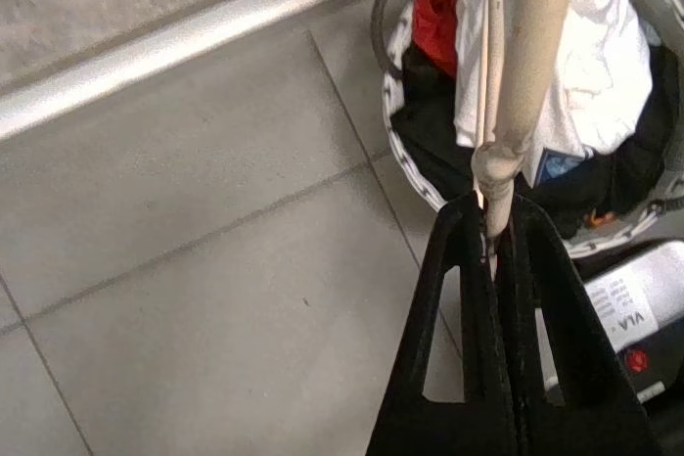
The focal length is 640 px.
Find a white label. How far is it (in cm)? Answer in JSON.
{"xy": [616, 295], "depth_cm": 82.2}
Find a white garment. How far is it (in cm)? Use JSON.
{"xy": [600, 87], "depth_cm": 59.1}
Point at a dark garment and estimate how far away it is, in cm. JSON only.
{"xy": [604, 187], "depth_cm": 75.4}
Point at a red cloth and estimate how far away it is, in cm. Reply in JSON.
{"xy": [434, 19], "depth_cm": 70.3}
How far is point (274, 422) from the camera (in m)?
1.043
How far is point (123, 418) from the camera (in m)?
1.022
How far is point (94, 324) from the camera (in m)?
1.013
